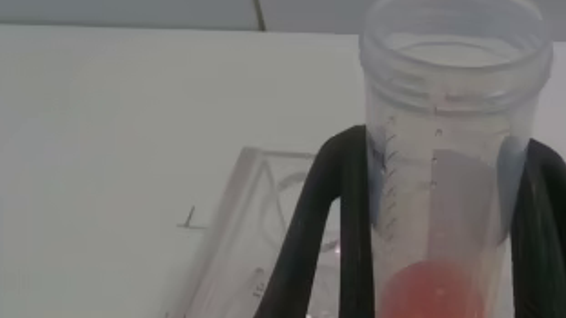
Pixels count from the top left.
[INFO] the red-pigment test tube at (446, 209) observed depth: 10.9 centimetres
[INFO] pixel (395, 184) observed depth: 11.2 centimetres
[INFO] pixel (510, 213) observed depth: 11.1 centimetres
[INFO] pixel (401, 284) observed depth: 12.1 centimetres
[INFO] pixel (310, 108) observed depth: 32.3 centimetres
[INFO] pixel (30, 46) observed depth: 41.4 centimetres
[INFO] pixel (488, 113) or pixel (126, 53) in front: Pixel (488, 113)
